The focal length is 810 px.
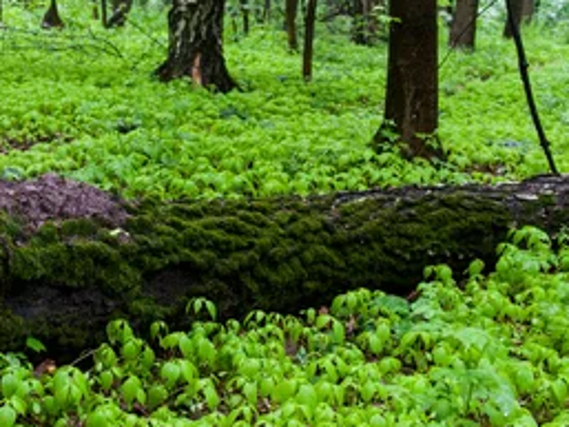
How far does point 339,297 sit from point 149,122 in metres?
4.34

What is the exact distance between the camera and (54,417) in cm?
394

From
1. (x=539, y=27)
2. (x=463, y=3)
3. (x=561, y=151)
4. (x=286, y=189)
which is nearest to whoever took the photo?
(x=286, y=189)

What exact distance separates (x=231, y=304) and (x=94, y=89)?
604 cm

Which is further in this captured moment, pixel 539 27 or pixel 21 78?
pixel 539 27

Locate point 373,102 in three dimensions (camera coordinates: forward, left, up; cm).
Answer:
(1186, -124, 160)

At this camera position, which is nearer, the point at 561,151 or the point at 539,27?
the point at 561,151

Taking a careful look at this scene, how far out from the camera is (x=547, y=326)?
197 inches

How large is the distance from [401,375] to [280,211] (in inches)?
56.7

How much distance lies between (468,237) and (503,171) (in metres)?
3.17

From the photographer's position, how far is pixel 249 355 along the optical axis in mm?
4625

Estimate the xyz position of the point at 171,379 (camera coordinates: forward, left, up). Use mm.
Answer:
(4190, 589, -855)

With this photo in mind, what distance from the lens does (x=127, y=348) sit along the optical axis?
4.38 metres

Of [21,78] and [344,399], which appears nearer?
[344,399]

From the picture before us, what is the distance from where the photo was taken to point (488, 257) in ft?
19.7

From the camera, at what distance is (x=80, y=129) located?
8.56 metres

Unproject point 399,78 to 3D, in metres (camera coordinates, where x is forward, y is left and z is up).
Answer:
(7.98, -1.08, 1.31)

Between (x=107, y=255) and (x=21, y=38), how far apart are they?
35.9 feet

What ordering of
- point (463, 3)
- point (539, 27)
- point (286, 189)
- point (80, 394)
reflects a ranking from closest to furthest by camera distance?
point (80, 394), point (286, 189), point (463, 3), point (539, 27)

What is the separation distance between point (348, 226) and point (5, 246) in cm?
234

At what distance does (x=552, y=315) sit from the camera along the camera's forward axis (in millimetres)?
5045

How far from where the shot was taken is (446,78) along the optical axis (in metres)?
15.8

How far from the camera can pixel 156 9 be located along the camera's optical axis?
20647 millimetres
